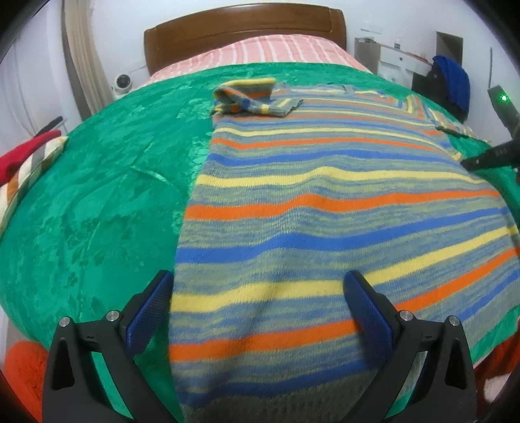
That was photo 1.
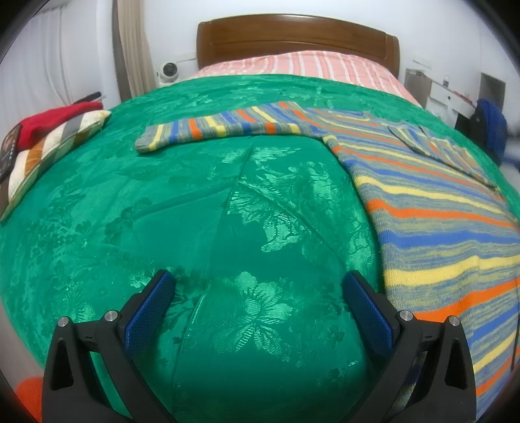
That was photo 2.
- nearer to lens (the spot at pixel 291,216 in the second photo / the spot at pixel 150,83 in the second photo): The spot at pixel 291,216 in the second photo.
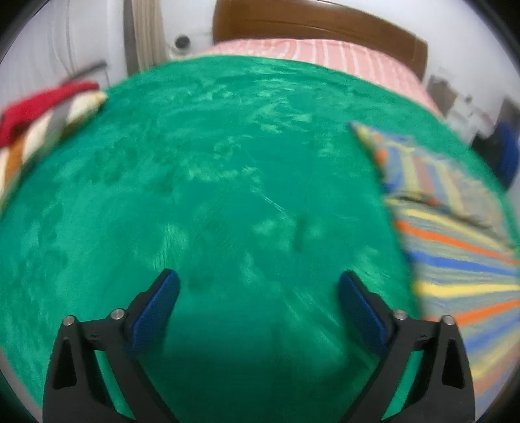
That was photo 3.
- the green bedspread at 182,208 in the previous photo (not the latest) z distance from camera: 13 centimetres.
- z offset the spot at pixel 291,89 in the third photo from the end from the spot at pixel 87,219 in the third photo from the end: 22 centimetres.
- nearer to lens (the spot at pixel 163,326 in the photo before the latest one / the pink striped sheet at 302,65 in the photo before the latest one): The spot at pixel 163,326 in the photo before the latest one.
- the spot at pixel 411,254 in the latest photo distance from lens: 11 centimetres.
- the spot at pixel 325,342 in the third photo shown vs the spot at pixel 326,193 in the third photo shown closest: The spot at pixel 325,342 in the third photo shown.
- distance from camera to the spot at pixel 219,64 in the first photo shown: 104 centimetres.
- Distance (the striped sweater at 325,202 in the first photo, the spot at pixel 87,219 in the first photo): 20 centimetres.
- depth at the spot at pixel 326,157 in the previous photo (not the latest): 18 centimetres.
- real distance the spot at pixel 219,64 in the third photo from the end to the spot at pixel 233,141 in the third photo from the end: 129 centimetres.
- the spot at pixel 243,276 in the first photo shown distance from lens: 10 centimetres.
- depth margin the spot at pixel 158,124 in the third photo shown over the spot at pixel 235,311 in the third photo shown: 13 centimetres.
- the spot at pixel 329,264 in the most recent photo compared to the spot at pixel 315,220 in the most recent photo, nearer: The spot at pixel 329,264 in the most recent photo.
